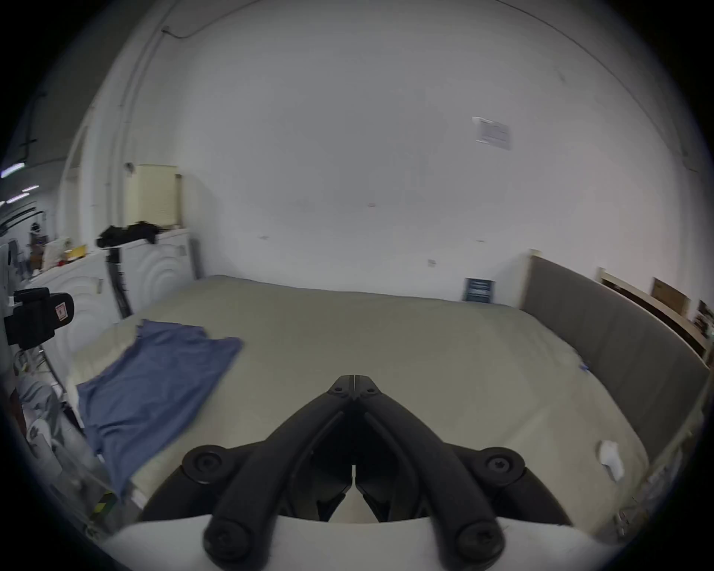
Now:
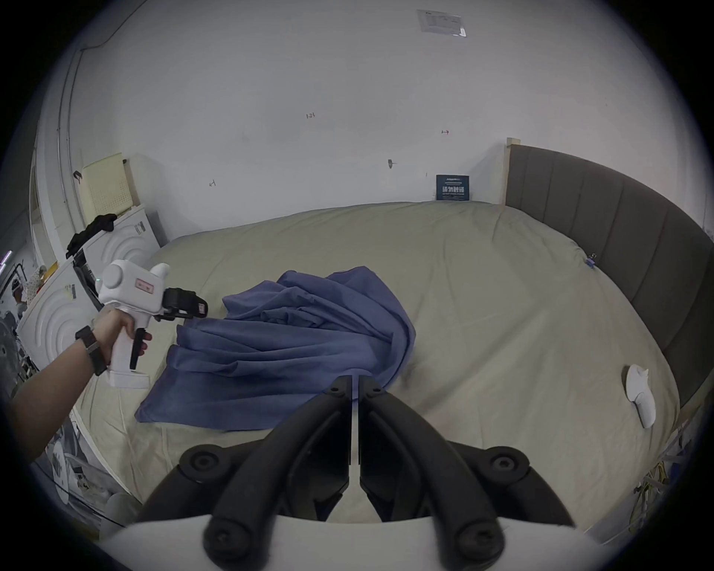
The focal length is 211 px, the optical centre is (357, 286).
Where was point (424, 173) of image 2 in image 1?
[457, 275]
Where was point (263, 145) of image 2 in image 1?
[323, 219]
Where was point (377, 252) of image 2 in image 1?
[426, 353]
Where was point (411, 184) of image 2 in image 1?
[444, 282]
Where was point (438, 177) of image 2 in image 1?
[468, 280]
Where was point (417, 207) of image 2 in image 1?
[450, 307]
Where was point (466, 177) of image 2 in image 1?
[492, 282]
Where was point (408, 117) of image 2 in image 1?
[453, 224]
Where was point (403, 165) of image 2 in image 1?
[440, 265]
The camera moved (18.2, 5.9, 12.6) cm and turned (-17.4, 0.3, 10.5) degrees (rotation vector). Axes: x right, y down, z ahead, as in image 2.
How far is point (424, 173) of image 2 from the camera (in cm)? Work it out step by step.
In image 1: (457, 275)
Lens distortion: too large to triangulate
Estimated depth ≈ 89.2 cm
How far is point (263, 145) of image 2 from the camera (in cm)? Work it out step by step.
In image 1: (323, 219)
Lens distortion: too large to triangulate
Estimated depth ≈ 82.5 cm
